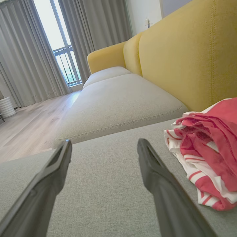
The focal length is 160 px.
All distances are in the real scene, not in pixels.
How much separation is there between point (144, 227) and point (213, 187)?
10.0 centimetres

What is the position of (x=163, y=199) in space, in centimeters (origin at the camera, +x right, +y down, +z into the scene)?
(2.0, 3.5, 7.0)

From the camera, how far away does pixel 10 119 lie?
269.4 centimetres

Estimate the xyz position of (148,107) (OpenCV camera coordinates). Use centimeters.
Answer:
(11.3, -4.3, 64.2)

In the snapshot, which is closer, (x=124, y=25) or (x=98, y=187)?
(x=98, y=187)

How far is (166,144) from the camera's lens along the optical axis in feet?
1.022

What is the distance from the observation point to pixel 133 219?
0.641 ft

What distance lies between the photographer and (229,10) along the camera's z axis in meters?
0.470

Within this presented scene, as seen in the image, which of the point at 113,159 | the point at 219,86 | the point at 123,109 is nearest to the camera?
the point at 113,159

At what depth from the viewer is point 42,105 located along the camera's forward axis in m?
3.222

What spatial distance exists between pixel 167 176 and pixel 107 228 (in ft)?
0.524

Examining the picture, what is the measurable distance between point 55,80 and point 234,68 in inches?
141.66

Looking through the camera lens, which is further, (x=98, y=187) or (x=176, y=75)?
(x=176, y=75)

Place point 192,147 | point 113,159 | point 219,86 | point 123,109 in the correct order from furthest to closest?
point 123,109 > point 219,86 > point 113,159 > point 192,147

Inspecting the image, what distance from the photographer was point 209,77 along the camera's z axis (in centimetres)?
54.4

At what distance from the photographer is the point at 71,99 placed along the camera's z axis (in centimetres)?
296.9

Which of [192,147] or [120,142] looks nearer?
[192,147]

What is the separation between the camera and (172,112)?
60.8 cm

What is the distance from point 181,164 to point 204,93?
0.390m

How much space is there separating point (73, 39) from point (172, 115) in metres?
3.363

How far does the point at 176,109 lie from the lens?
621 mm

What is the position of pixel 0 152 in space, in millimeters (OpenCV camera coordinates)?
(-1182, 334, 1483)

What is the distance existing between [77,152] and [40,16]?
393.5 cm
